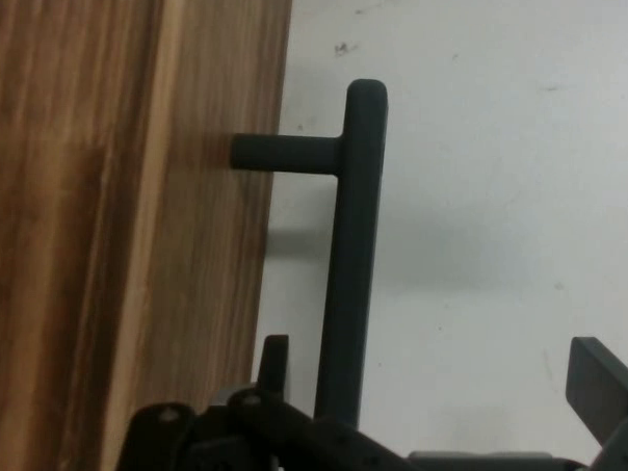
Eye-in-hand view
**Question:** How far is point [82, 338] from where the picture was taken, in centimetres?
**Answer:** 16.6

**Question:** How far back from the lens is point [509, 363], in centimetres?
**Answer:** 27.0

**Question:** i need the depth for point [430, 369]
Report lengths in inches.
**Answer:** 10.9

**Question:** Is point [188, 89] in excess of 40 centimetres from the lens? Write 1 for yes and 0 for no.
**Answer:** 0

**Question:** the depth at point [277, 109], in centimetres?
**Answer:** 30.3

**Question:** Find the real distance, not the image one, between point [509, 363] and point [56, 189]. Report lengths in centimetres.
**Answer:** 19.5

